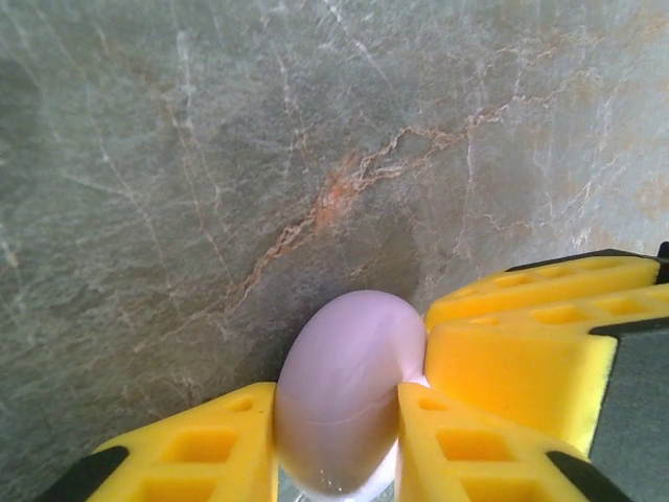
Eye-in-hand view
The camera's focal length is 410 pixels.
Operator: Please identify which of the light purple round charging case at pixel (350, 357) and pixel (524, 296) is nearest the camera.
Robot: light purple round charging case at pixel (350, 357)
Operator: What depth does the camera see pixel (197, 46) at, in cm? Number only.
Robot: 6.9
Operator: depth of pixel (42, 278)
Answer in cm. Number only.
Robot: 6.1
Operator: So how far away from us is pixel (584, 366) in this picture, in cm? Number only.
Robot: 7.3
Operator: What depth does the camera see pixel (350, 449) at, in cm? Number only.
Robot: 8.0
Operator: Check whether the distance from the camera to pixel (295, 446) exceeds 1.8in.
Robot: Yes.
